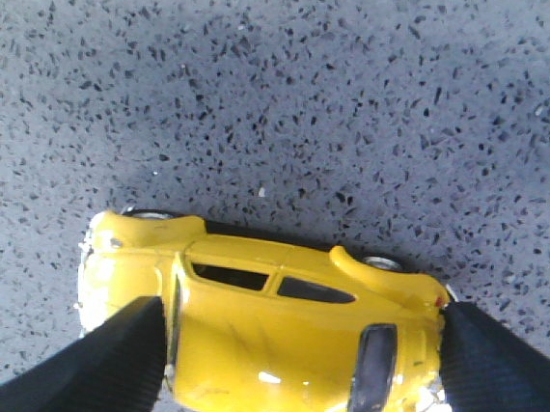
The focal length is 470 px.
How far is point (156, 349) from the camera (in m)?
0.11
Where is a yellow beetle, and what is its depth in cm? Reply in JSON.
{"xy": [296, 340], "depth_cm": 10.4}
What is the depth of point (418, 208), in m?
0.14
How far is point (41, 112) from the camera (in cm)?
15.1
